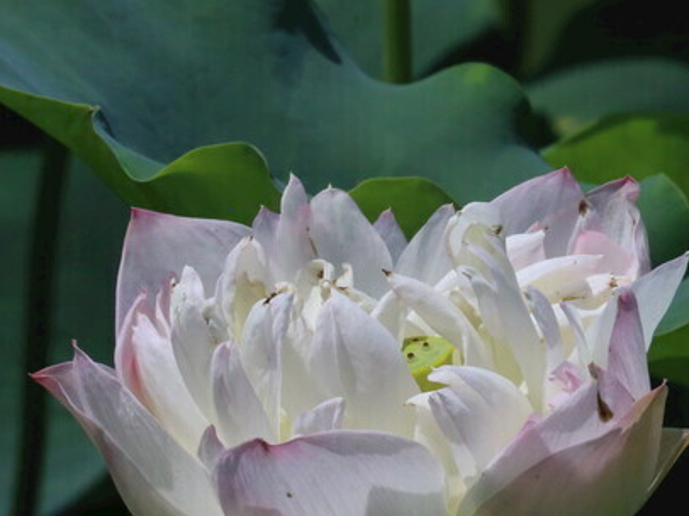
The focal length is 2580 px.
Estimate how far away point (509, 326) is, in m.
0.694
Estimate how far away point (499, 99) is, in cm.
92.7
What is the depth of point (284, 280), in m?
0.729
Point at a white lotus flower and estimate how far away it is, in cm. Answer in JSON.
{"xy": [384, 389], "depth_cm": 68.4}
